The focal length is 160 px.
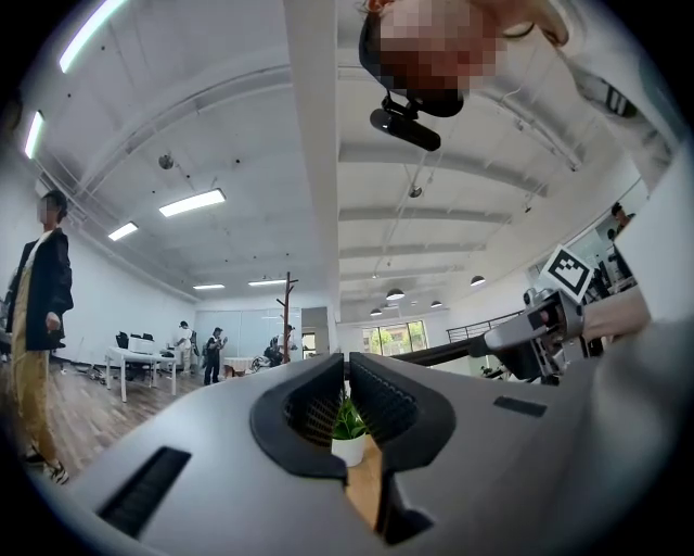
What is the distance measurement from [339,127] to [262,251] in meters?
3.889

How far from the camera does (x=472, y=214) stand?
383.0 cm

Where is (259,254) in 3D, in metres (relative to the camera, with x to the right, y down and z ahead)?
(-2.692, -0.669, 4.714)

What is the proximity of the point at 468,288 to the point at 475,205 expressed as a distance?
393.3 centimetres

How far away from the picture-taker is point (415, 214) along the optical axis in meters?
3.740

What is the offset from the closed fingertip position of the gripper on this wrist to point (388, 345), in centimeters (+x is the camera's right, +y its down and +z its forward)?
(168.3, 275.2, 609.0)

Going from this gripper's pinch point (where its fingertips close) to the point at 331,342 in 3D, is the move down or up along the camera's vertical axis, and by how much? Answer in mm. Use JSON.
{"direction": "down", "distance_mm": 2258}

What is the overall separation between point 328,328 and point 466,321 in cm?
560.6

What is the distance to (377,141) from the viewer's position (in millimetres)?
2104

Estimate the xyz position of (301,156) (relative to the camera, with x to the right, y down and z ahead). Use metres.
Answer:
(-0.725, -1.939, 2.275)

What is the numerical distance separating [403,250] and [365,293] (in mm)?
2689

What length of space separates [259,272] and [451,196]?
6.451 metres

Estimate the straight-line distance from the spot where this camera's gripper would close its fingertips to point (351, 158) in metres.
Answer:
2.825

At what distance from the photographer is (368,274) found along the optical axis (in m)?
6.277

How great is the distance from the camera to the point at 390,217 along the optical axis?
145.16 inches

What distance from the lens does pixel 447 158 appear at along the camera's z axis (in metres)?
2.314

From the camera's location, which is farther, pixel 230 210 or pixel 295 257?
pixel 295 257

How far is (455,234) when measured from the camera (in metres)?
4.612

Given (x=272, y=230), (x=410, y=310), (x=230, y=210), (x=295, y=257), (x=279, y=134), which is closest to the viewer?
(x=279, y=134)

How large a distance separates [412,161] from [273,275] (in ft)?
18.922

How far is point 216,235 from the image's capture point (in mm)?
3605

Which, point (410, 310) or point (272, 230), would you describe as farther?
point (410, 310)

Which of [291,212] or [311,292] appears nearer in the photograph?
[291,212]

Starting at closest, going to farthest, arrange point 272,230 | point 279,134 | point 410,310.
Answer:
point 279,134 < point 272,230 < point 410,310

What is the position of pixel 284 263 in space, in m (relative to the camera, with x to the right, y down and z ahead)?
(-2.100, -0.437, 5.347)

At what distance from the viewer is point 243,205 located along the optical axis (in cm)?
297.8

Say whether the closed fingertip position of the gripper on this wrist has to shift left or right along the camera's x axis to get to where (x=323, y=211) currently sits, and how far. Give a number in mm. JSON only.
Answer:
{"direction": "left", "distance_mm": 205}
